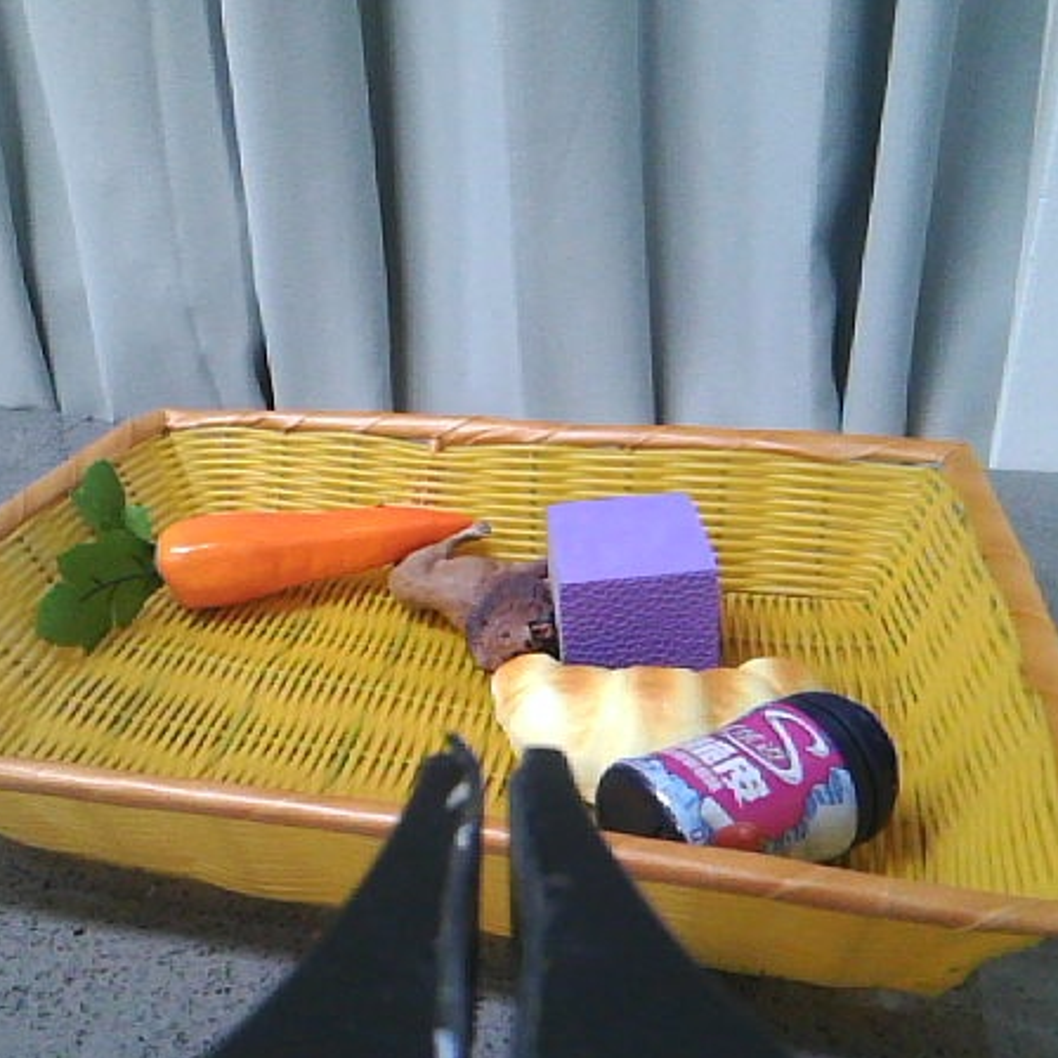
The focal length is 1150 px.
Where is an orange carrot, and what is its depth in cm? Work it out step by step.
Position in the image: (305, 549)
Edges: (159, 567), (471, 528)
Size in the image = √((471 - 159)² + (567 - 528)²) = 314 px
Real size ≈ 13.7 cm
Distance from the camera = focal length · real size / size in the image = 1150 · 13.7 / 314 = 50.2 cm
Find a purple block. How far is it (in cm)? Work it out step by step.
Position in the image: (629, 577)
Edges: (551, 579), (719, 579)
Size in the image = 719 - 551 = 168 px
Real size ≈ 6.1 cm
Distance from the camera = focal length · real size / size in the image = 1150 · 6.1 / 168 = 41.8 cm
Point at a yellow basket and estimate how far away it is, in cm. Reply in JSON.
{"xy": [310, 806], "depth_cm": 29.3}
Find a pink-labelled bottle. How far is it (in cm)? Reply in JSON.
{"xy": [756, 778], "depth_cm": 32.8}
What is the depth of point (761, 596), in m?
0.51
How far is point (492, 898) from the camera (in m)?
0.10
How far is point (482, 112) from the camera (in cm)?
62.5
